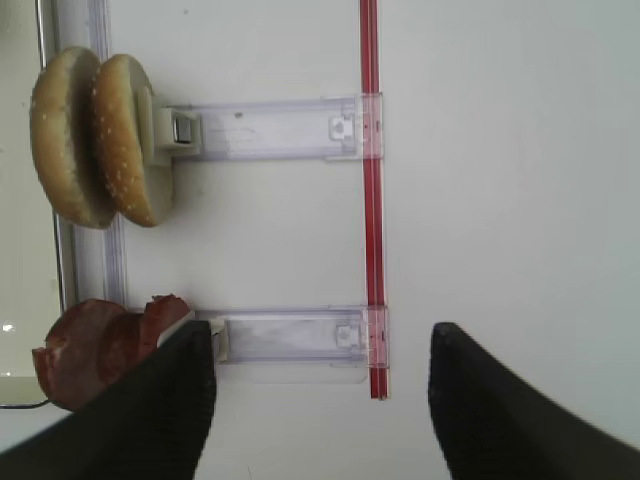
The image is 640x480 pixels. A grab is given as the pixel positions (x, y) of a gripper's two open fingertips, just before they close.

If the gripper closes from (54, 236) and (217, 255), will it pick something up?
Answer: No

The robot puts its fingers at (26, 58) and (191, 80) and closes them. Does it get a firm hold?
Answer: Yes

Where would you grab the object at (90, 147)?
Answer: [[16, 130], [191, 90]]

